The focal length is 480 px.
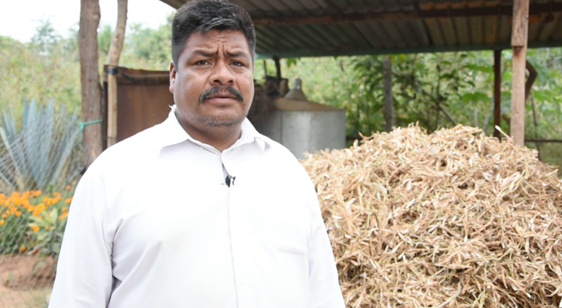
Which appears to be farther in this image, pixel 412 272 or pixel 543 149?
pixel 543 149

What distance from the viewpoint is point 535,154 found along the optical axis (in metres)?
3.33

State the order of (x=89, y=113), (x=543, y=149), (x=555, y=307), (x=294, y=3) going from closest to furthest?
(x=555, y=307), (x=89, y=113), (x=294, y=3), (x=543, y=149)

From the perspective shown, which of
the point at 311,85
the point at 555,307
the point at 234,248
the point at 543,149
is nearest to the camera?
the point at 234,248

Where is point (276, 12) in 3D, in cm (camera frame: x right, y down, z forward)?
(-6, -177, 599)

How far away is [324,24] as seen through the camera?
6746mm

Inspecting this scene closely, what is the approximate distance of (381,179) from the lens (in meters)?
3.24

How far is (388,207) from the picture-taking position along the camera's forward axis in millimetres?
3002

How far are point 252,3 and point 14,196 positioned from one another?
330cm

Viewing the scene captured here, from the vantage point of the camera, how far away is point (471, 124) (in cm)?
1071

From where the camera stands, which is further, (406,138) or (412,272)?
(406,138)

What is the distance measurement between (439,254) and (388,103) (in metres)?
6.39

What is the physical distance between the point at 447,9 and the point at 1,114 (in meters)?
6.37

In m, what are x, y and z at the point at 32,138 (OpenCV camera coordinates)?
(-2.80, -0.17, 5.38)

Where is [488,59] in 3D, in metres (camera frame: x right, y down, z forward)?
(4.98, -2.27, 11.46)

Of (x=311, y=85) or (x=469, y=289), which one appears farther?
(x=311, y=85)

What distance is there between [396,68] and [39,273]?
26.6 feet

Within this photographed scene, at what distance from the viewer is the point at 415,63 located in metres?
10.0

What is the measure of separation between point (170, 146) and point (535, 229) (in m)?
2.21

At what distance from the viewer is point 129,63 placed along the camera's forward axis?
51.8 ft

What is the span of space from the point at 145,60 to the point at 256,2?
44.1 ft

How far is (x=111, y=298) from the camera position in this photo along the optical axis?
4.71 ft

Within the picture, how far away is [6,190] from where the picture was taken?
5.50m
